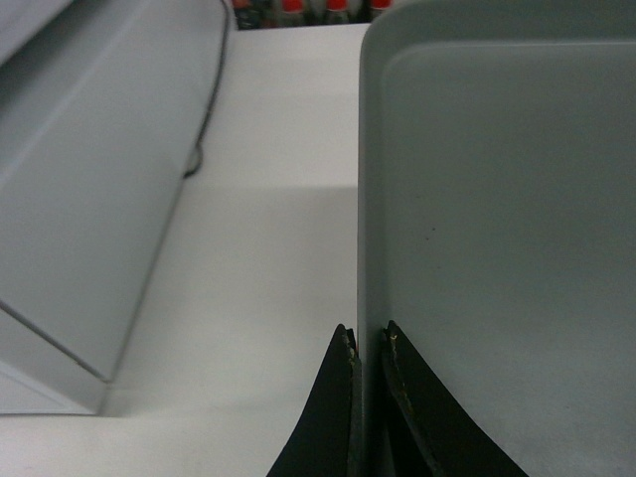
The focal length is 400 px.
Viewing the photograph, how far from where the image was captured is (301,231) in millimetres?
271

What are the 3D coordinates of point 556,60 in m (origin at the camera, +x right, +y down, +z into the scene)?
(0.095, -0.076, 0.163)

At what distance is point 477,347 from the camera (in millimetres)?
106

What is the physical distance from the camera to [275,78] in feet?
1.356

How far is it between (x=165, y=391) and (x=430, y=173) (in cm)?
17.0

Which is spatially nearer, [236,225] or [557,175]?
[557,175]

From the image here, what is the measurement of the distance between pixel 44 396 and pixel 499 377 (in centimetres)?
18.9

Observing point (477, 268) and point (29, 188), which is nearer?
point (477, 268)

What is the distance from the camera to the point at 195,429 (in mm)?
193

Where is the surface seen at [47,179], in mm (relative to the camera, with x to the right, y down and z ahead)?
(-110, -27, 158)

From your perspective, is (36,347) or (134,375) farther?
(134,375)

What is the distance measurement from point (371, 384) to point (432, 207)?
63mm

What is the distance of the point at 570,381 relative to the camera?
10.0cm

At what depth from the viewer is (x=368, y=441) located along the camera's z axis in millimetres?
80

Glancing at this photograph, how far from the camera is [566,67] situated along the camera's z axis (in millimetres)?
160

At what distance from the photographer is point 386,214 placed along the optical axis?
12.9cm

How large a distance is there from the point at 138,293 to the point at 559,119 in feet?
0.715

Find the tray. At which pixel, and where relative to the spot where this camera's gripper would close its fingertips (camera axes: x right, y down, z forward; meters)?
(497,199), offset (0.047, -0.038, 0.029)
